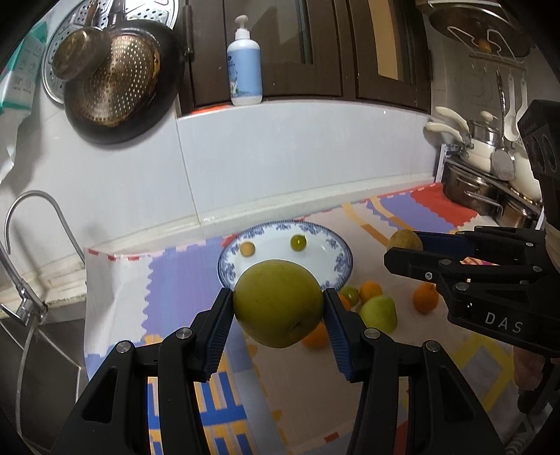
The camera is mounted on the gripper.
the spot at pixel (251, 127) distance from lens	34.3 centimeters.
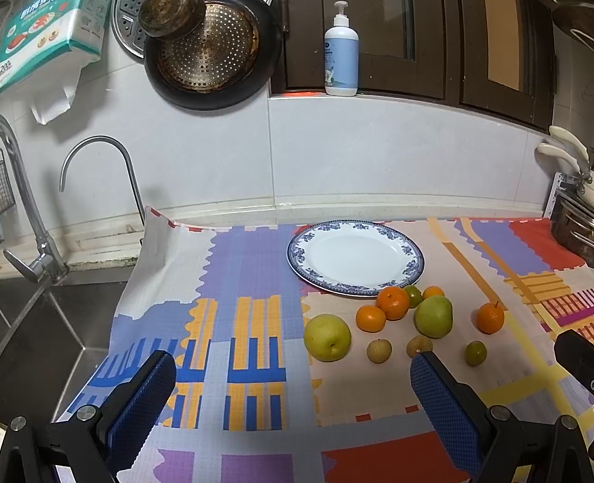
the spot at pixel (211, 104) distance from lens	41.8 centimeters.
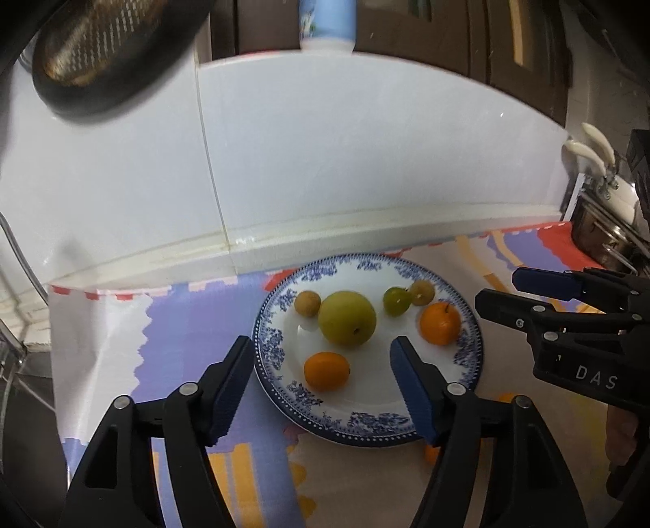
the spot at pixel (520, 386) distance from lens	16.6 centimeters.
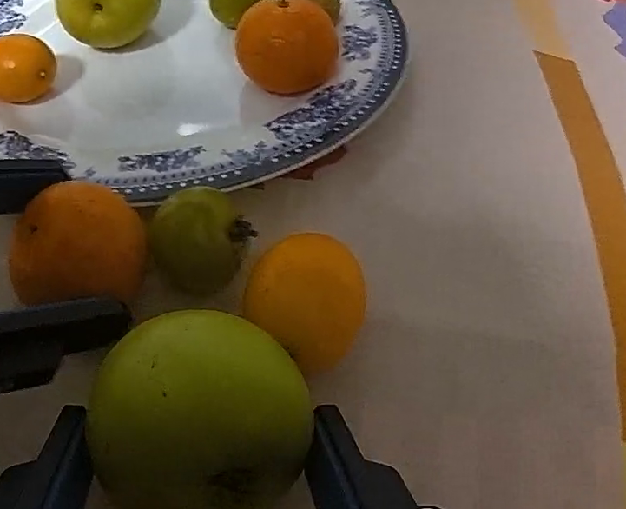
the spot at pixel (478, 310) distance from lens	16.0 centimeters.
